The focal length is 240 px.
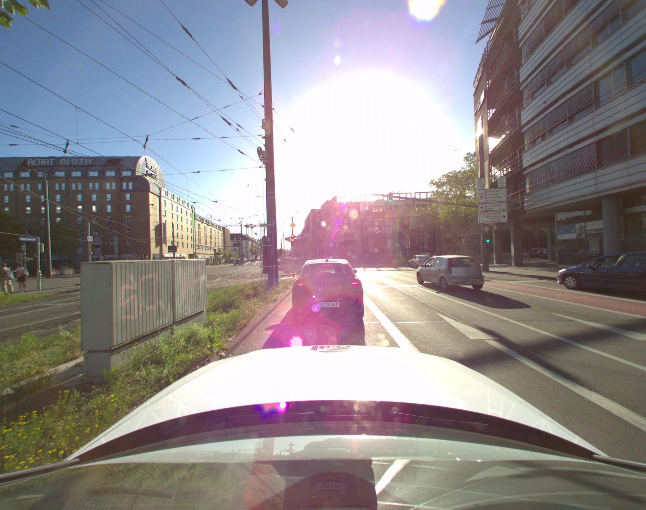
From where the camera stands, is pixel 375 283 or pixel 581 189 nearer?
pixel 375 283

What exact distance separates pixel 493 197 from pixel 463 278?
48.5ft

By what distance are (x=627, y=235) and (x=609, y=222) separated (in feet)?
3.74

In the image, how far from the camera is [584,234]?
16285 mm

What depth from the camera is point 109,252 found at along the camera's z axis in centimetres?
5899

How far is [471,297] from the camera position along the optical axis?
8.28 metres

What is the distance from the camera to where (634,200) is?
41.4 feet

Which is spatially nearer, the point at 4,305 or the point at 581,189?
the point at 4,305

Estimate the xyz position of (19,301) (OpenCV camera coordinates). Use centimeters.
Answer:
(-1439, 223, 1128)

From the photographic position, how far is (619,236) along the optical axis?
12.9 m

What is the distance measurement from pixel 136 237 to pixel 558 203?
75.8m

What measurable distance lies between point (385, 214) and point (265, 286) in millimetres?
67859

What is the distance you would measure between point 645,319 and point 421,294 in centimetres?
511

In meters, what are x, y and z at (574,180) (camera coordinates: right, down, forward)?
(14.74, -4.34, 14.44)

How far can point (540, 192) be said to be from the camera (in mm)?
17090

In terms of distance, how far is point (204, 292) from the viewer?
17.0ft

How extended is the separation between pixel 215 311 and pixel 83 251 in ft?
233

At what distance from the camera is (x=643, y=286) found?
7.63 meters

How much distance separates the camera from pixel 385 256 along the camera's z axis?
71611 mm

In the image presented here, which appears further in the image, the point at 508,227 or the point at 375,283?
the point at 508,227

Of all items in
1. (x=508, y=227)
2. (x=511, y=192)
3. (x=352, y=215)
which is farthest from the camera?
(x=352, y=215)

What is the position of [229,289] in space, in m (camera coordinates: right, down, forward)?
(-4.82, 1.77, 11.94)

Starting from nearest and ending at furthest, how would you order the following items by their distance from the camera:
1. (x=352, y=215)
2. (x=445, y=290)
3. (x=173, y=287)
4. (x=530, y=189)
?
(x=173, y=287) < (x=445, y=290) < (x=530, y=189) < (x=352, y=215)
